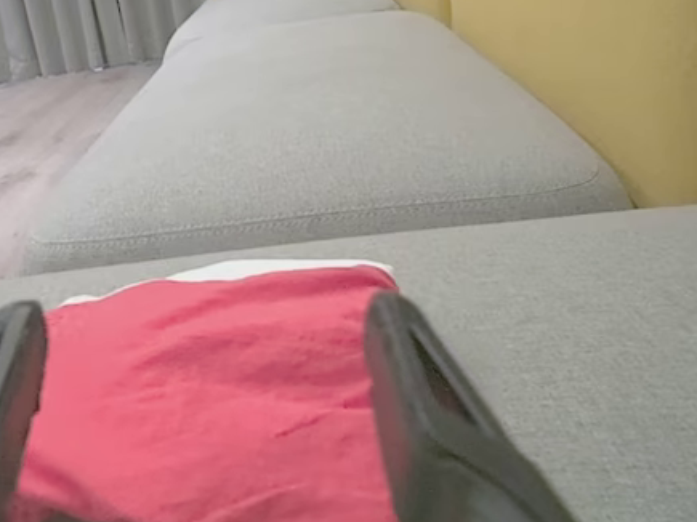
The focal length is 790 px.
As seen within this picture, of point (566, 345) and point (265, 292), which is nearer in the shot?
point (265, 292)

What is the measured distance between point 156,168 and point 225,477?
56.8 centimetres

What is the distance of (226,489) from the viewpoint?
24.2 cm

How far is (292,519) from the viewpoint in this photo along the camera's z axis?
9.51 inches

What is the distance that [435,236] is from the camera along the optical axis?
0.528m

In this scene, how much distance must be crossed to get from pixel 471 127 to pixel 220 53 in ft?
2.086

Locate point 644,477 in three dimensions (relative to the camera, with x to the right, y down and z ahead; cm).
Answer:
(9.9, 7.4, 29.3)

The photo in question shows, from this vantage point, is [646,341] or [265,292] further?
[646,341]

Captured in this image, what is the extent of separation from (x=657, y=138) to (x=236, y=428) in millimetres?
566

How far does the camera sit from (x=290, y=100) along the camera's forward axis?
90.4 centimetres

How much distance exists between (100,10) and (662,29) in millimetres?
3348

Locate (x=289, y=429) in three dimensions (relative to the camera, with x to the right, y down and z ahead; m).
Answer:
(-0.020, 0.056, 0.262)

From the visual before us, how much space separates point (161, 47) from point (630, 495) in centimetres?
367.2

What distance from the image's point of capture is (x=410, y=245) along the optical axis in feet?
1.650

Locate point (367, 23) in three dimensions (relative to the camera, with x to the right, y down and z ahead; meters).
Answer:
(0.031, -0.426, 1.446)

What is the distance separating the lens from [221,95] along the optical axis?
3.256 ft

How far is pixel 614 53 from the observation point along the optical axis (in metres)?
0.791

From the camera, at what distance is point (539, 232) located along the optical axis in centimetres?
51.2

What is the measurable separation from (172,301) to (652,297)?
0.768ft

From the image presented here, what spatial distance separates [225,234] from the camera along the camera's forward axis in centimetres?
68.4
